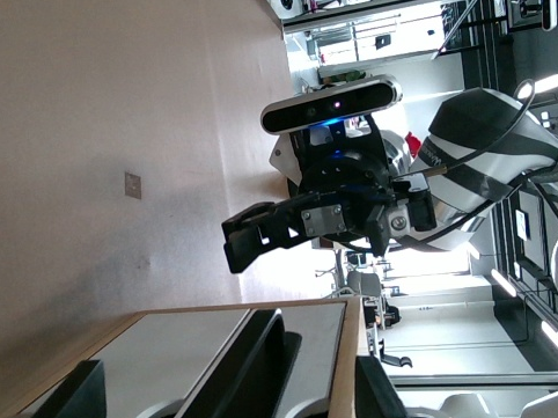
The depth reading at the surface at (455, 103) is 0.46 m.
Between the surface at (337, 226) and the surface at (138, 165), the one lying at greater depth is the surface at (138, 165).
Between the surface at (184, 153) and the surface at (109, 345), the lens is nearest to the surface at (109, 345).
